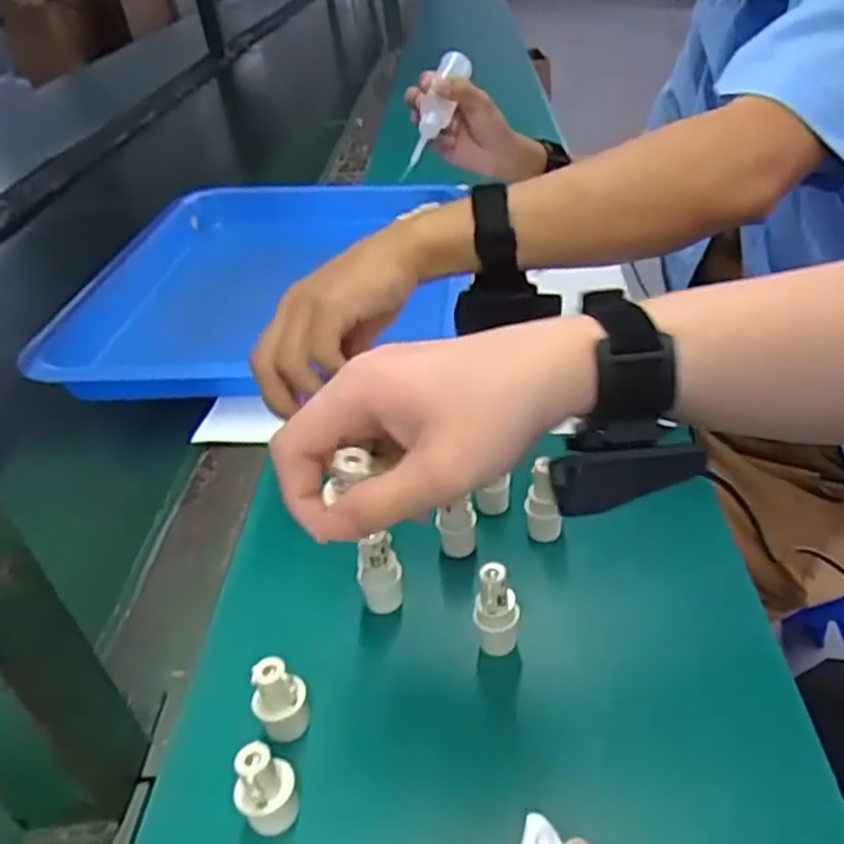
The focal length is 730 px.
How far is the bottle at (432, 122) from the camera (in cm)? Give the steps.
Opposite edges: (462, 52), (404, 179)
Physical span ≈ 13.7 cm
Span in pixels = √((462 - 404)² + (179 - 52)²) = 140 px
Depth = focal length · physical span / span in pixels = 730 · 13.7 / 140 = 71.4 cm
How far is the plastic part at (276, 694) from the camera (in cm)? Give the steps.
Opposite edges: (274, 656), (284, 744)
Physical span ≈ 4.1 cm
Span in pixels = √((284 - 274)² + (744 - 656)²) = 89 px
Depth = focal length · physical span / span in pixels = 730 · 4.1 / 89 = 33.6 cm
